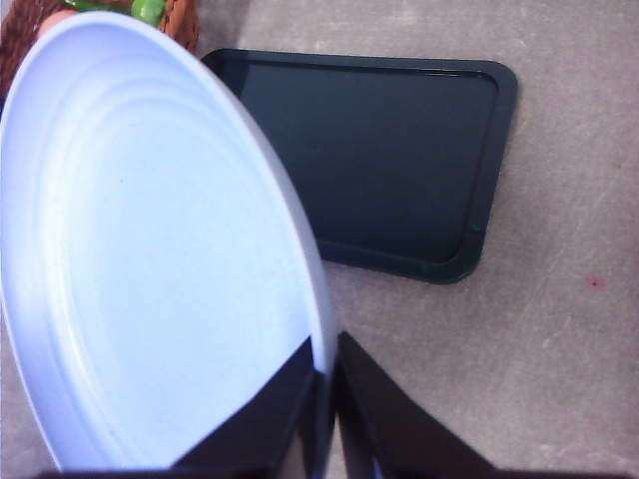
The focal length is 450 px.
Depth of the light-blue plate at column 150, row 250 from the viewer? (Unit: millimetres) Answer: 177 mm
If I drew a straight line from pixel column 613, row 423 to the light-blue plate at column 150, row 250, how long would it be? (Unit: millimetres) Answer: 247 mm
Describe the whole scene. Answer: A pale, bluish-white plate is held tilted by a dark gripper and fills much of the left side. Behind it, a dark rectangular tray with rounded corners lies on a mottled grey-brown surface. Part of a brown woven basket with green and pinkish items shows in the top-left corner.
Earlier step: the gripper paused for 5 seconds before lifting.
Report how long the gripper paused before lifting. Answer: The gripper paused for 5 seconds before lifting.
Depth estimate for pixel column 618, row 211, please. (Unit: millimetres) Answer: 273 mm
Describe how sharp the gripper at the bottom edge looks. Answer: Dark and blurry
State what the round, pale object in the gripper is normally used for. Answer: Serving or holding food
